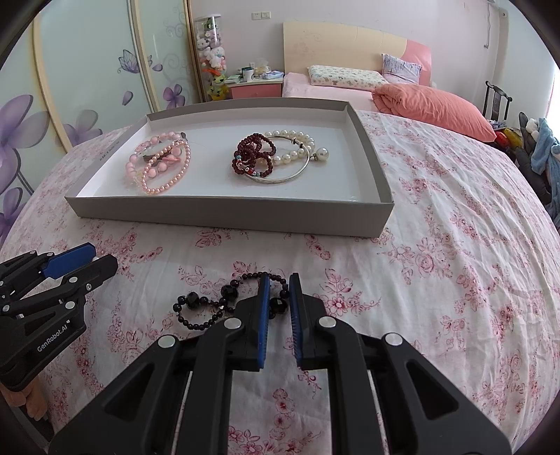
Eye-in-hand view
Input: From the tray @ (223, 214), how far is the pink floral bedspread @ (455, 245)?
Output: 18.6 cm
Input: Measured from the camera, is the spot at pixel (239, 133) farther than the pink floral bedspread @ (455, 245)?
Output: Yes
Input: Give the depth of the tray @ (223, 214) relative to the camera.
Output: 14.2 cm
Input: Work out which of the spot at pixel (148, 168) and the spot at pixel (225, 286) is closer to the camera.
Output: The spot at pixel (225, 286)
Input: Distance of the spot at pixel (417, 199) from camera < 25 cm?
Output: Yes
Input: Is the spot at pixel (292, 338) further back in the scene than the spot at pixel (111, 260)?
Output: No
Input: What's the z-distance of the spot at pixel (119, 127) from the camera?
Output: 92.3 cm
Input: How far off is the spot at pixel (111, 260) from the spot at pixel (417, 199)?
Output: 27.0 cm
